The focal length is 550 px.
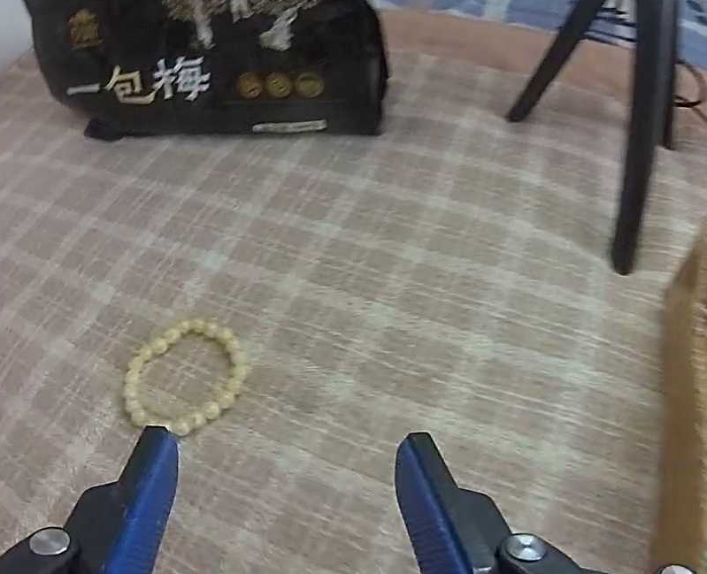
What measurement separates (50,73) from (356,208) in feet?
0.800

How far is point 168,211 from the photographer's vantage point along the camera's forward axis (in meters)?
0.310

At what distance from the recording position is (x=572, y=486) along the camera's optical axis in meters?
0.197

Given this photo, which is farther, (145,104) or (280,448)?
(145,104)

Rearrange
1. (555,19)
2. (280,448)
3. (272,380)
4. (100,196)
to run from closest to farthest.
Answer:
1. (280,448)
2. (272,380)
3. (100,196)
4. (555,19)

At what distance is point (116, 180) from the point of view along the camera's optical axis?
1.101 feet

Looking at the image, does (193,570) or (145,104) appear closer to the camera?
(193,570)

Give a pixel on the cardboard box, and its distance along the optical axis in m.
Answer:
[687, 355], 0.176 m

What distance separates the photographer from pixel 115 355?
25.0cm

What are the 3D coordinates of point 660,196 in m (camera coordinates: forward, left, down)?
(0.298, -0.192, -0.056)

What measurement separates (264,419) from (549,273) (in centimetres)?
15.7

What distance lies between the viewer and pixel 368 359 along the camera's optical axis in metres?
0.241

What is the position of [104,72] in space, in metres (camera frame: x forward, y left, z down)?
(0.325, 0.166, -0.149)

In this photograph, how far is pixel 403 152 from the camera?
330 millimetres

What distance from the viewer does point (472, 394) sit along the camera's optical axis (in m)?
0.227

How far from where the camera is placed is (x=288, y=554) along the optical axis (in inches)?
7.44

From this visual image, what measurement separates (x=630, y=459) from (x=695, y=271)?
81 millimetres

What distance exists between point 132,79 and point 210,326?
7.55 inches
